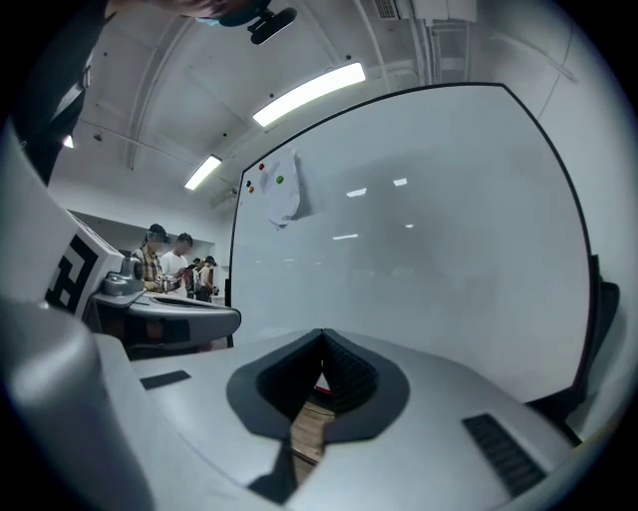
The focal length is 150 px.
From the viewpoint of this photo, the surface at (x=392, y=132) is 315 mm away.
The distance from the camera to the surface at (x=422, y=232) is 266 mm.
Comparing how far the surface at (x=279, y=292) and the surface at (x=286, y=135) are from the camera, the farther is the surface at (x=286, y=135).
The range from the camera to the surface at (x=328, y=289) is 360 mm.
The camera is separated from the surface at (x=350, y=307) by 325 mm.
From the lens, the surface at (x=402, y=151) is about 299 mm away.
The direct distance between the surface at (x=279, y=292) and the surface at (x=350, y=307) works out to 228 mm.
